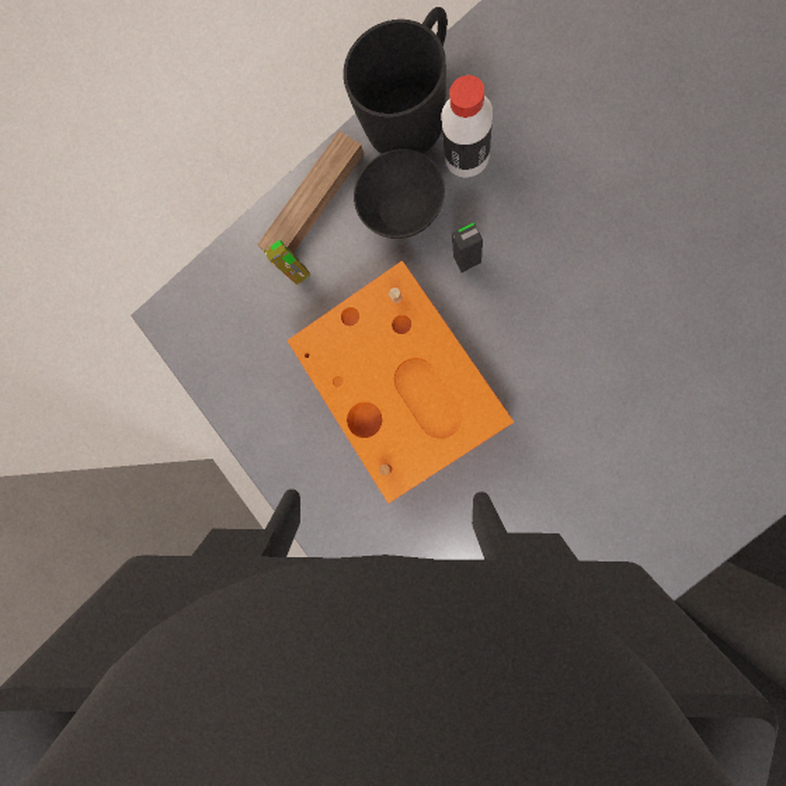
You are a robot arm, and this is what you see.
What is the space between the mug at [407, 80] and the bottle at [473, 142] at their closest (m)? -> 0.009
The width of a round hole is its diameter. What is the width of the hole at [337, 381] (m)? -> 0.011
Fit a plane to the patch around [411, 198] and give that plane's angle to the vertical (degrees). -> 90
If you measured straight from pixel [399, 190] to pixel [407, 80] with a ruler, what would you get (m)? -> 0.121
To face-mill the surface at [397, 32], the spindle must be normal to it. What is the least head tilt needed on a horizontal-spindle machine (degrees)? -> 1
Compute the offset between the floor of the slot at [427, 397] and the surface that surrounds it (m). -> 0.006
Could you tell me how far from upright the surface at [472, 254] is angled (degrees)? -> 0
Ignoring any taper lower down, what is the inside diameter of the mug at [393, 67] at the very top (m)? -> 0.091
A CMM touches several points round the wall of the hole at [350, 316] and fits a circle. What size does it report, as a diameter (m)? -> 0.019
